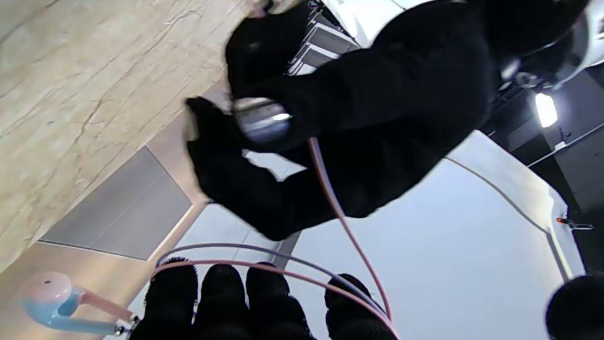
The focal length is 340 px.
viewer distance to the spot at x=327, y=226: 27.2 inches.
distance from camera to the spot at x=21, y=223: 12.8 inches.
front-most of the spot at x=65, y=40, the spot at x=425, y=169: The spot at x=425, y=169.
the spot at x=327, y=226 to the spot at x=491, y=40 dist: 22.1 inches.
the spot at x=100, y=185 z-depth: 19.3 inches.
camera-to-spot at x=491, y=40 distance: 6.3 inches.
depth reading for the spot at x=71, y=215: 17.6 inches.
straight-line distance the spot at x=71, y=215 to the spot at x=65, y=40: 11.8 inches.
